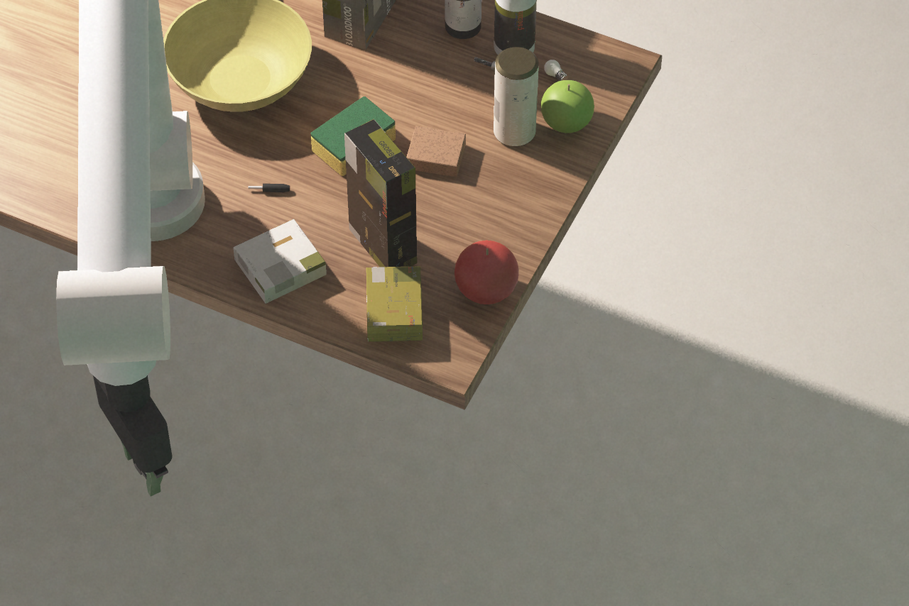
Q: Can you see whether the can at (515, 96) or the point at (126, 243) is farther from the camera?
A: the can at (515, 96)
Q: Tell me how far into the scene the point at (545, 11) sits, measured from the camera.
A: about 427 cm
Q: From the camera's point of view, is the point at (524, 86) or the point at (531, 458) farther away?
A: the point at (531, 458)
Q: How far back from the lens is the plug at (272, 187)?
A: about 302 cm
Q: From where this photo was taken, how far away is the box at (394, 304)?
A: about 289 cm
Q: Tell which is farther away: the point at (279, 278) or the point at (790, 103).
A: the point at (790, 103)
